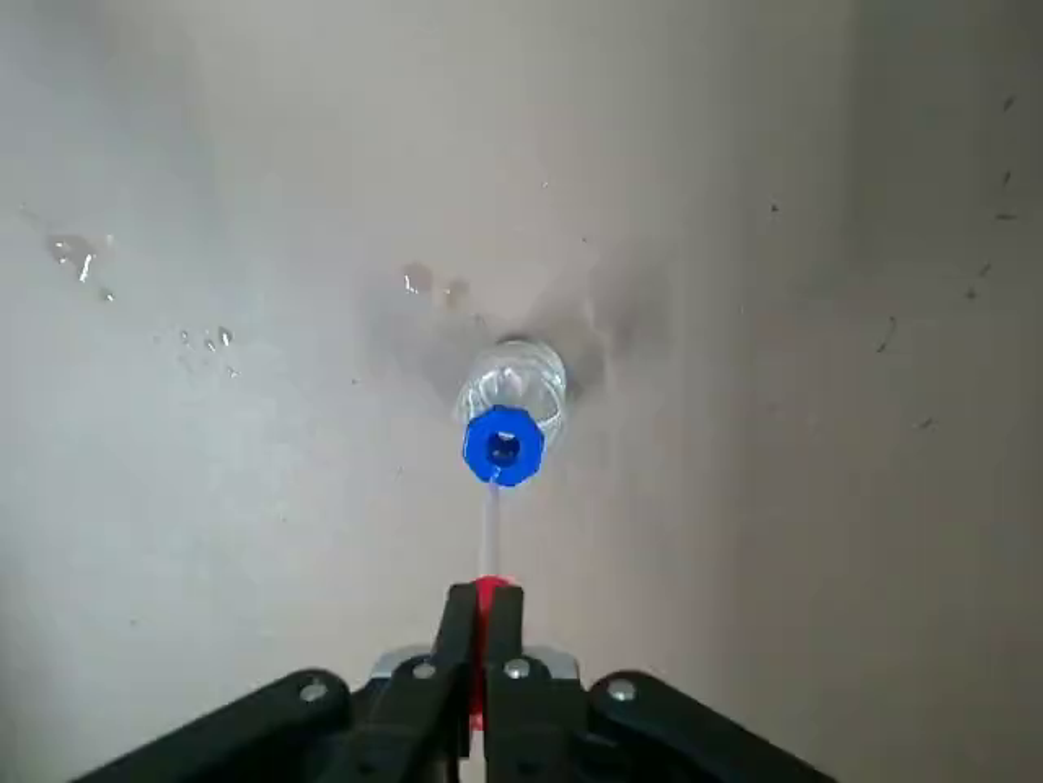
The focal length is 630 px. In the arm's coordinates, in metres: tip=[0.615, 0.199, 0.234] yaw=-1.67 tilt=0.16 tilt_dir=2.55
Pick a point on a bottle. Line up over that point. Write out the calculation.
Bottle: pixel (512, 395)
Where the gripper would land: (526, 447)
Gap right in the picture: about -0.008 m
Gap up in the picture: about 0.017 m
Picture right, in the arm's axes = (cos(yaw), sin(yaw)) = (cos(-1.67), sin(-1.67)) = (-0.099, -0.995)
Picture up, in the arm's axes = (-sin(yaw), cos(yaw)) = (0.995, -0.099)
Move = gap right * picture right + gap up * picture up = -0.008 * (-0.099, -0.995) + 0.017 * (0.995, -0.099) = (0.018, 0.006) m
Target = tip + move = (0.615, 0.199) + (0.018, 0.006) = (0.633, 0.205) m
Distance to move = sqrt(0.018^2 + 0.006^2) = 0.019 m
Lined up before the move (within 0.02 m)? 0.019 < 0.02, so yes
